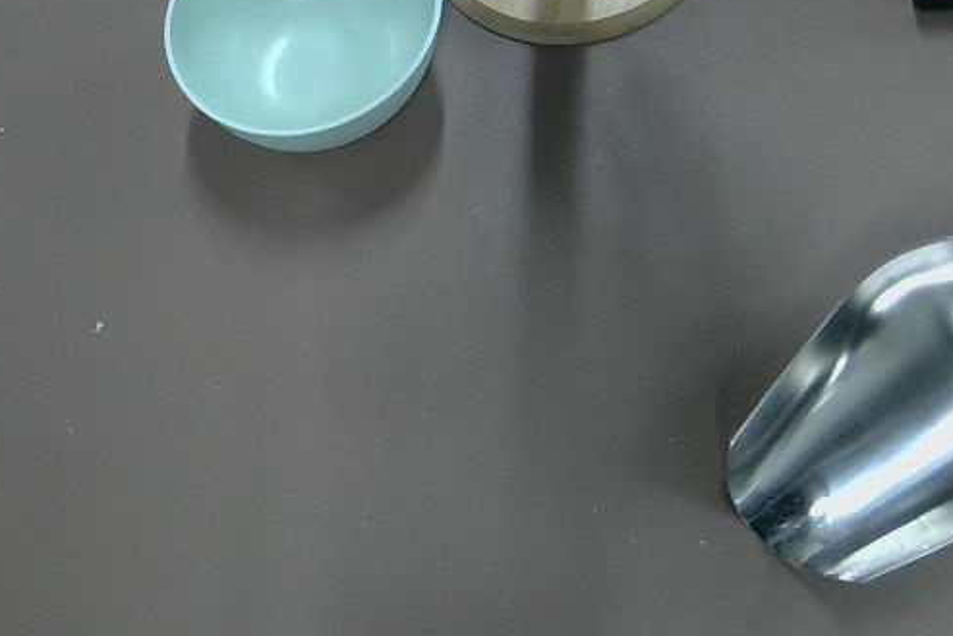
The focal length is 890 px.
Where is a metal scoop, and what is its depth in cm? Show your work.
Location: (843, 462)
Edges: (844, 302), (844, 578)
Span in pixels = 578 - 302 = 276 px
Physical span ≈ 10.5 cm
Depth = focal length × physical span / span in pixels = 890 × 10.5 / 276 = 33.9 cm
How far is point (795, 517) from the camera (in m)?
0.347
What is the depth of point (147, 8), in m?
0.509
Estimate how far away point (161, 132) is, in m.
0.481
